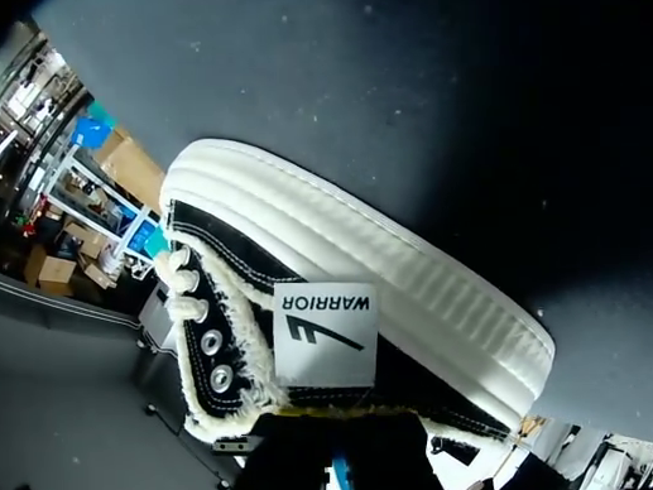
Quick one: the surface at (214,489) or the surface at (385,308), which is farther out from the camera?
the surface at (214,489)
Camera-to-surface at (371,278) range? I need it in centimeters.
~8.5 cm
what is distance of the surface at (135,313) to the camera
I need it in centimeters.
~312.6 cm
Does the surface at (326,135) or the surface at (161,269) sit farther from the camera?
the surface at (161,269)
The surface at (340,67) is how far from the camera? I need it in centimeters.
~4.8 cm
